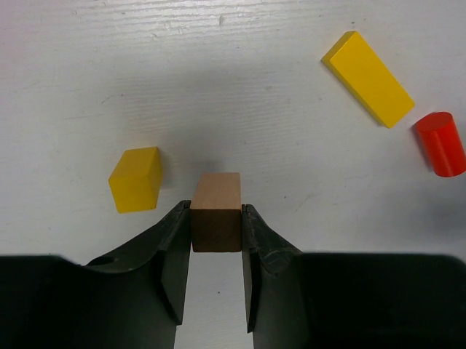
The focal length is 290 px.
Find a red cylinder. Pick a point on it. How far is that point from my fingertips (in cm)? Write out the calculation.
Where the fingertips would meet: pixel (217, 209), depth ≈ 14.9 cm
Red cylinder: pixel (441, 144), depth ≈ 22.0 cm
Forward = object depth - fingertip depth = 22.0 - 14.9 = 7.1 cm
Right of the fingertips ≈ 17.2 cm
Down from the fingertips ≈ -4.2 cm
Straight-line distance = sqrt(forward^2 + right^2 + down^2) = sqrt(7.1^2 + 17.2^2 + (-4.2)^2) = 19.1 cm
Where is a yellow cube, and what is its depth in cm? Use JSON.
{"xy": [136, 179], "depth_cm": 17.3}
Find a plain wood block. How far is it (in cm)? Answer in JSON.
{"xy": [217, 196], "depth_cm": 14.6}
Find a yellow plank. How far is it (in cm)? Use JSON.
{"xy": [368, 78], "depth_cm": 19.9}
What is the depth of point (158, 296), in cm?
6.0
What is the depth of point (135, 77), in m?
0.20
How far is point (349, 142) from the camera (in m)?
0.23
